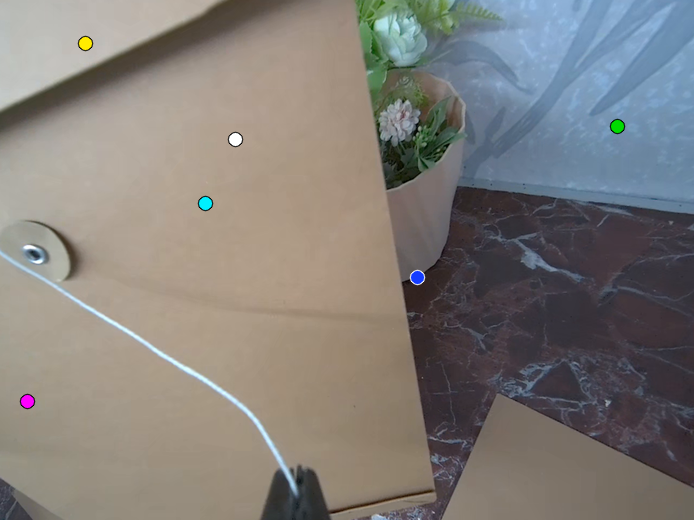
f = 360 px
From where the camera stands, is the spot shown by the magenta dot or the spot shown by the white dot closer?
spot shown by the white dot
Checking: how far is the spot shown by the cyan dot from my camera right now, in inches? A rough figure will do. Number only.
4
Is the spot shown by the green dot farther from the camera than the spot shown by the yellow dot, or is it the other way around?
spot shown by the green dot
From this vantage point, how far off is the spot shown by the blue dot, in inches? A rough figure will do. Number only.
20
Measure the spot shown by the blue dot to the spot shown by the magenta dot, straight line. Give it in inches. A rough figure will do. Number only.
17
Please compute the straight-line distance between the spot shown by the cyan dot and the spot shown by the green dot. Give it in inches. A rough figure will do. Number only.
21
